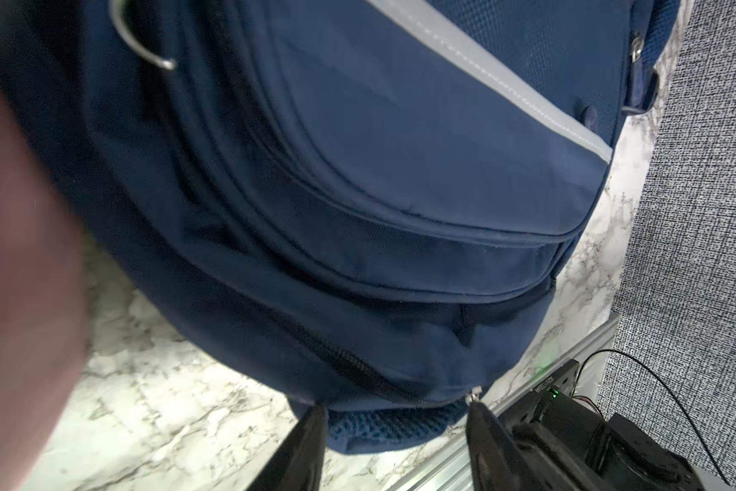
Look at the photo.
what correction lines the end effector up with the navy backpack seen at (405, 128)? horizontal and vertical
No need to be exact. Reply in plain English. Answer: For a straight-on approach to the navy backpack, shift the end effector 0 centimeters right and 8 centimeters up.
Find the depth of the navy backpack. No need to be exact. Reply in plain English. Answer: Measured from the camera, the navy backpack is 7 centimeters away.
